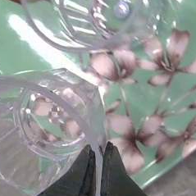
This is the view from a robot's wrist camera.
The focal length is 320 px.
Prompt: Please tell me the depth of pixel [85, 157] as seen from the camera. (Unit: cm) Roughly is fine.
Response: 12 cm.

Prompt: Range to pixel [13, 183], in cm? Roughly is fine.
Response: 19 cm.

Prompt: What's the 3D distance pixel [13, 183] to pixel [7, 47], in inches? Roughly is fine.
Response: 7 in.

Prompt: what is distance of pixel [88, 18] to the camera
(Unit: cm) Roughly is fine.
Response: 29 cm.

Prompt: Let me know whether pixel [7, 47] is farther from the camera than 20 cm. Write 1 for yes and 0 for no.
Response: 1

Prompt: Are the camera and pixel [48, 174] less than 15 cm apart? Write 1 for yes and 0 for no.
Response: 0

